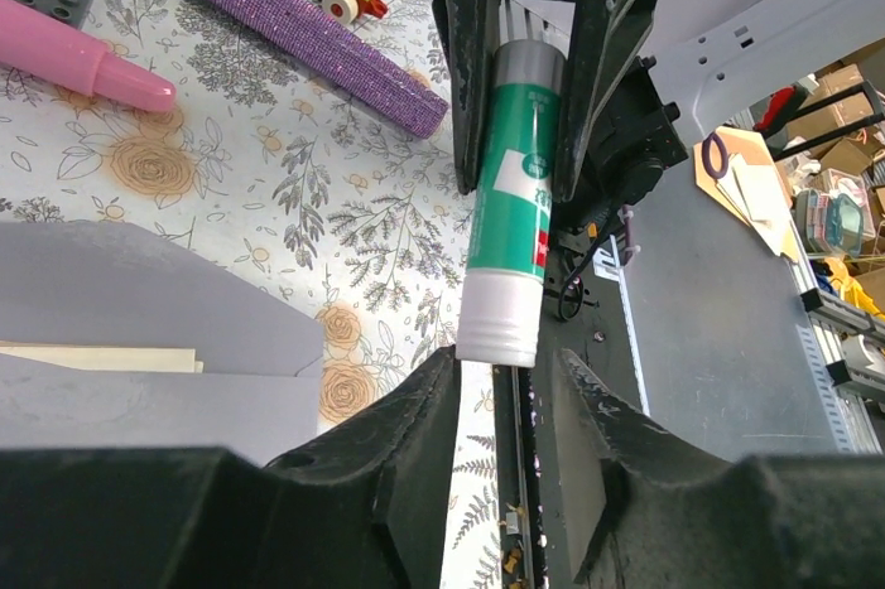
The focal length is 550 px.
The Euclidean distance from the gripper fingertips to the green-and-white glue stick seen at (506, 198) is 45 millimetres.
